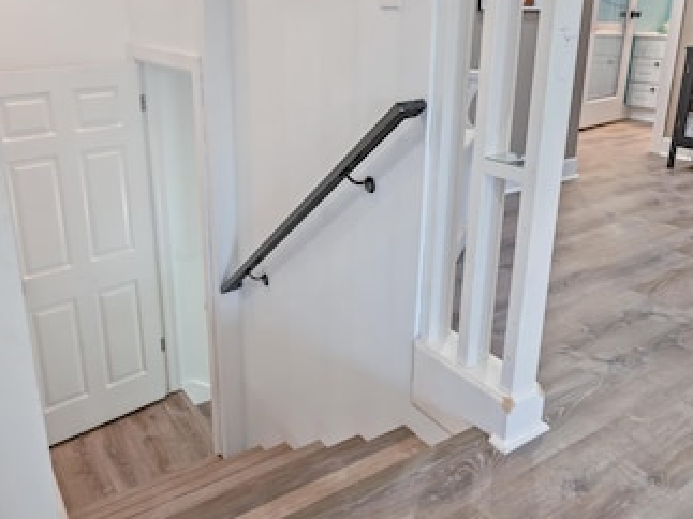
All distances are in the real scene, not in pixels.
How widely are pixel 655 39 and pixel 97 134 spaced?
17.0 ft

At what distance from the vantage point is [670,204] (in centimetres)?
363

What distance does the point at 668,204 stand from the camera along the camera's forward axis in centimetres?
363

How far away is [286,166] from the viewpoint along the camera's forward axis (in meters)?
2.30

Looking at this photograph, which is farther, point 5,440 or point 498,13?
point 498,13

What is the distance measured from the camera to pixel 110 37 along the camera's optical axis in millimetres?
3122

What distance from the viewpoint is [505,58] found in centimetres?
142

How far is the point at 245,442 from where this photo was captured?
3.16 meters

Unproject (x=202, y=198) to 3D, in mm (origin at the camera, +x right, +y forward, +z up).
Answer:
(-666, 2725, 290)

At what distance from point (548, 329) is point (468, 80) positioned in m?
1.08

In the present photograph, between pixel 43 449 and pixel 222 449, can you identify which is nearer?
pixel 43 449

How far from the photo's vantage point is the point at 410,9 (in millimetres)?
1566

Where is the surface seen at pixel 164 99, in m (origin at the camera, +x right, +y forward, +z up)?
(-1.06, 3.34, 0.93)

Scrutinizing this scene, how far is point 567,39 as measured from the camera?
1.32 m

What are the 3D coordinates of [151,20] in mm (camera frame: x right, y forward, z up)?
(-981, 2849, 1200)

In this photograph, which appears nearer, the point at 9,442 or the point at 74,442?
the point at 9,442

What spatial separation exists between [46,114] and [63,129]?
115 mm

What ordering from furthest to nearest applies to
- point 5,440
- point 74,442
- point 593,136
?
point 593,136
point 74,442
point 5,440

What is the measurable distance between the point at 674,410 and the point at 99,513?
195cm

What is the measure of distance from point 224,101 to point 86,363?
1.96 m

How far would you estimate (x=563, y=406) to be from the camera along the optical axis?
1861mm

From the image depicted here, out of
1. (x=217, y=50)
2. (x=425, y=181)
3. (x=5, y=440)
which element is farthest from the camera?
(x=217, y=50)

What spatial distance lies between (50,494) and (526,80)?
3.01m
